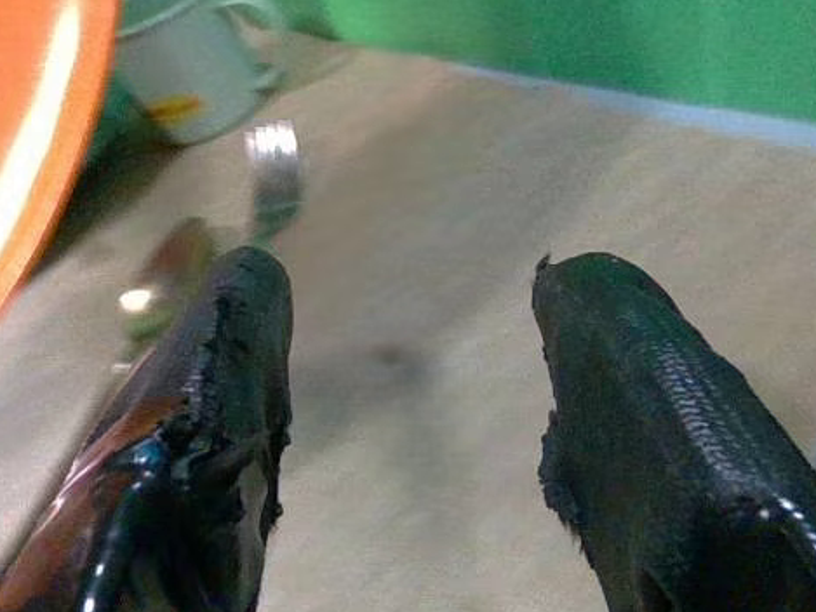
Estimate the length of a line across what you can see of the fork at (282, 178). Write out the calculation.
Physical size: about 2.6 cm
Edges: (252, 182), (301, 177)
Size in the image = sqrt((301 - 252)^2 + (182 - 177)^2) = 49 px
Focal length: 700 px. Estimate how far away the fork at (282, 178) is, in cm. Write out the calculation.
Depth = focal length * physical size / size in the image = 700 * 2.6 / 49 = 37.1 cm
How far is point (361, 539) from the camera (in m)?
0.20
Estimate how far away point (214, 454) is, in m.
0.06
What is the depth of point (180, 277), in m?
0.31
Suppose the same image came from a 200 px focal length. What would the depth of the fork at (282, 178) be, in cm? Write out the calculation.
Depth = focal length * physical size / size in the image = 200 * 2.6 / 49 = 10.6 cm
